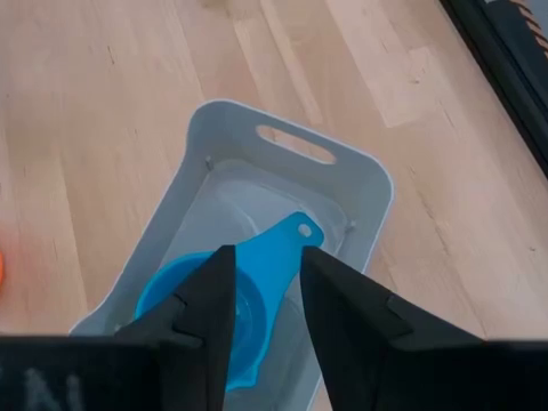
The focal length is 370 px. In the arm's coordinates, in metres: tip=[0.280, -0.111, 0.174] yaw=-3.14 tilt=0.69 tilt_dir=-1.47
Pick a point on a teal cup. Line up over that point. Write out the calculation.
Teal cup: at (250, 290)
Spot straight below the gripper: (263, 303)
Error right in the image ~ -0.008 m
Error up in the image ~ 0.008 m
Image right, in the arm's axes = (cos(yaw), sin(yaw)) = (cos(-3.14), sin(-3.14)) = (-1.000, -0.002)
Image up, in the arm's axes = (-sin(yaw), cos(yaw)) = (0.002, -1.000)
Move = error right * image right + error up * image up = -0.008 * (-1.000, -0.002) + 0.008 * (0.002, -1.000) = (0.008, -0.008) m
New position = tip + move = (0.280, -0.111) + (0.008, -0.008) = (0.288, -0.119) m
Distance to move = sqrt(0.008**2 + (-0.008)**2) = 0.011 m
Lined up before moving (within 0.02 m)? 0.011 < 0.02, so yes
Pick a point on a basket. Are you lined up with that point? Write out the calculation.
Basket: at (347, 171)
Spot straight below the gripper: (263, 303)
Error right in the image ~ 0.059 m
Error up in the image ~ 0.087 m
Image right, in the arm's axes = (cos(yaw), sin(yaw)) = (cos(-3.14), sin(-3.14)) = (-1.000, -0.002)
Image up, in the arm's axes = (-sin(yaw), cos(yaw)) = (0.002, -1.000)
Move = error right * image right + error up * image up = 0.059 * (-1.000, -0.002) + 0.087 * (0.002, -1.000) = (-0.059, -0.087) m
New position = tip + move = (0.280, -0.111) + (-0.059, -0.087) = (0.221, -0.198) m
Distance to move = sqrt((-0.059)**2 + (-0.087)**2) = 0.105 m
Lined up (within 0.02 m)? 0.105 >= 0.02, so no
